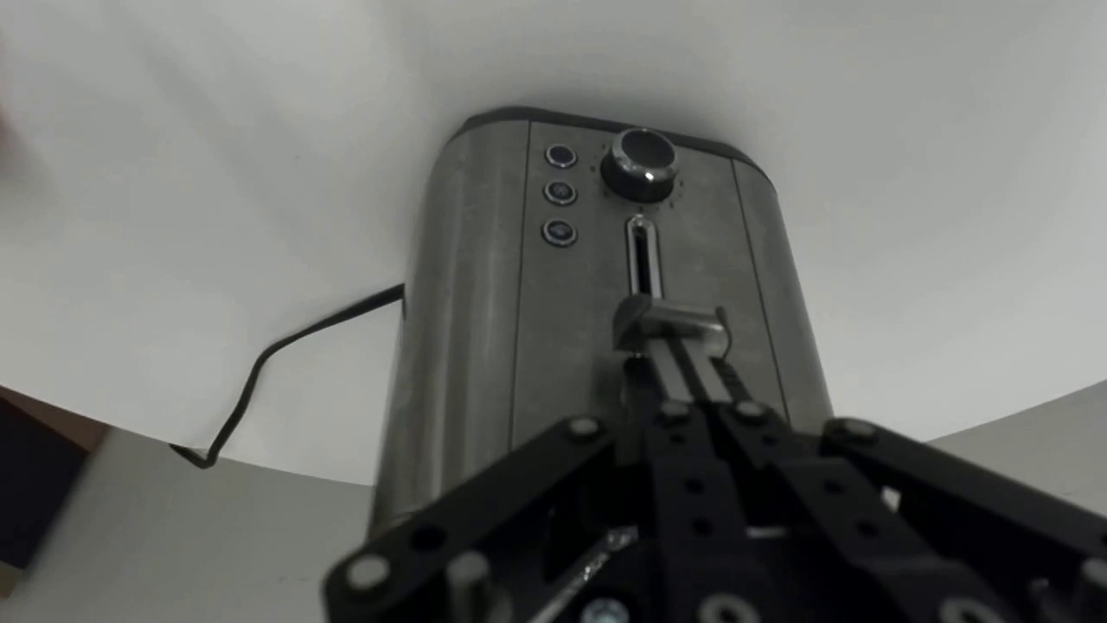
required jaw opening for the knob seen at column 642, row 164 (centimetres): 2.6
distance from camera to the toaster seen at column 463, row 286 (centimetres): 19.8
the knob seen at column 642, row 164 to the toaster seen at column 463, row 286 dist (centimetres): 7.7
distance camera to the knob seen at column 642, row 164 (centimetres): 22.1
